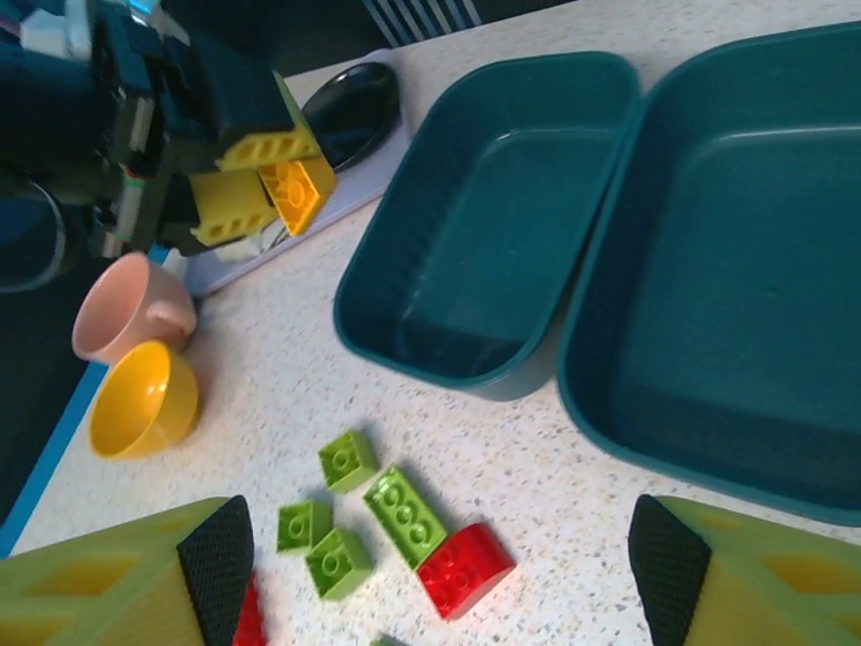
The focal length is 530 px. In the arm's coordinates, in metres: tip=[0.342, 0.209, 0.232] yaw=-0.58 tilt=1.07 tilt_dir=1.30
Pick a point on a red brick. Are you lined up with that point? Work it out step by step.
Red brick: pixel (464, 568)
Spot straight below the gripper: (658, 593)
Offset right in the picture ≈ -0.098 m
Offset up in the picture ≈ 0.016 m
Picture right, in the arm's axes = (cos(yaw), sin(yaw)) = (cos(-0.58), sin(-0.58)) = (0.836, -0.548)
Picture up, in the arm's axes = (-sin(yaw), cos(yaw)) = (0.548, 0.836)
Move = offset right * picture right + offset up * picture up = -0.098 * (0.836, -0.548) + 0.016 * (0.548, 0.836) = (-0.073, 0.067) m
Goal = tip + move = (0.342, 0.209) + (-0.073, 0.067) = (0.269, 0.276) m
Length of the move = sqrt((-0.073)^2 + 0.067^2) = 0.099 m
Lined up (within 0.02 m)? 0.099 >= 0.02, so no
